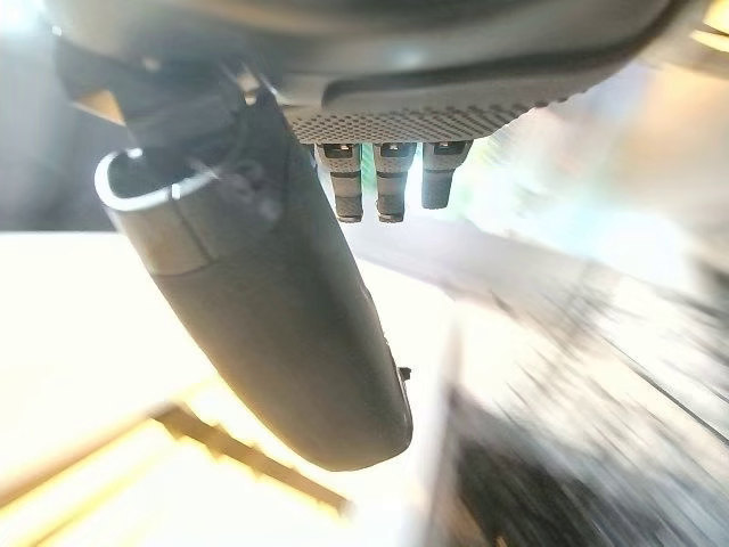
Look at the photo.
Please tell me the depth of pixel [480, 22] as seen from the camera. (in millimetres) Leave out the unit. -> 39
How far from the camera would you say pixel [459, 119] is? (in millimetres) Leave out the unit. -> 68
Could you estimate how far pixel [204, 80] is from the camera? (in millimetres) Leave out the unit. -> 42
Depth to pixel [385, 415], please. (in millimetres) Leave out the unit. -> 80
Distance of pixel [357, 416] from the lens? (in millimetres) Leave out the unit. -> 74
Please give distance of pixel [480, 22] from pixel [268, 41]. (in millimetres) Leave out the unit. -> 25
